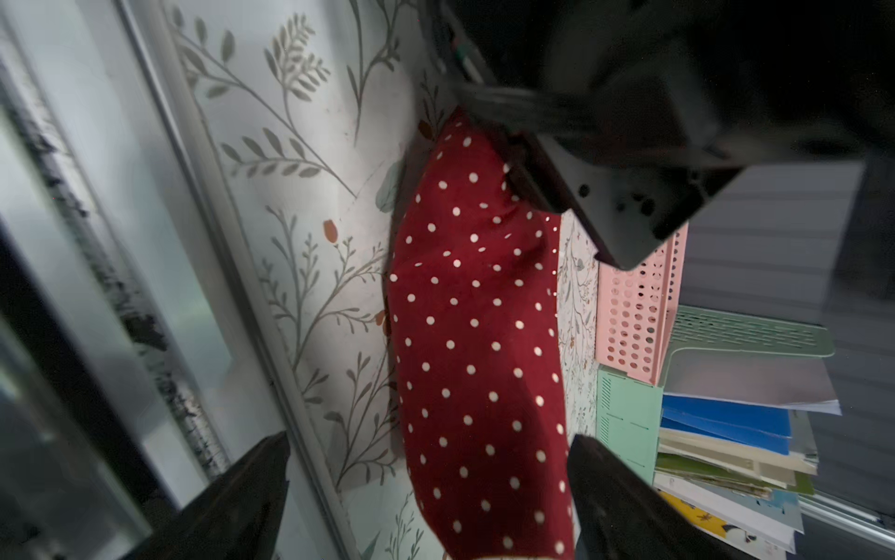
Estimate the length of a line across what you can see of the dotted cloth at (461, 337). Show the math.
Physical size ≈ 6.7 cm
Edge pixels: (392, 340), (555, 333)
Size in pixels = √((555 - 392)² + (340 - 333)²) = 163 px
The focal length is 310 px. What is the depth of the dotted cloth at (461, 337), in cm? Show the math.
Depth = focal length · physical size / size in pixels = 310 · 6.7 / 163 = 12.7 cm
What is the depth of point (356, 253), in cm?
13.4
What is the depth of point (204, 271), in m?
0.097
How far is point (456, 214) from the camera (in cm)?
12.5
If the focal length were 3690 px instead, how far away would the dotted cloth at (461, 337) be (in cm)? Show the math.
Depth = focal length · physical size / size in pixels = 3690 · 6.7 / 163 = 151.7 cm
